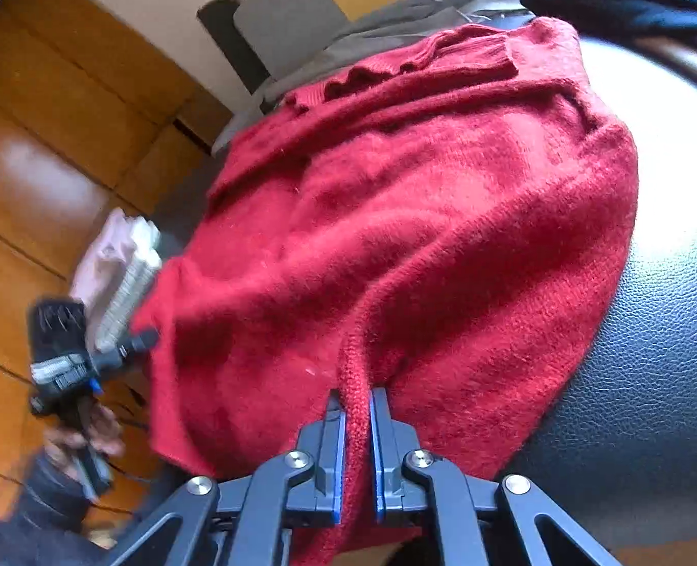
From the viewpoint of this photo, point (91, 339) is 448 millimetres away.
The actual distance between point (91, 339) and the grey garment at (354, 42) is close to 936 millimetres.
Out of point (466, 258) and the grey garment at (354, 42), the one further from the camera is the grey garment at (354, 42).
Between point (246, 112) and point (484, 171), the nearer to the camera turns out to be point (484, 171).
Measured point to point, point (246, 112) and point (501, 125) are 938 millimetres apart.
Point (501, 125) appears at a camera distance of 158 millimetres.
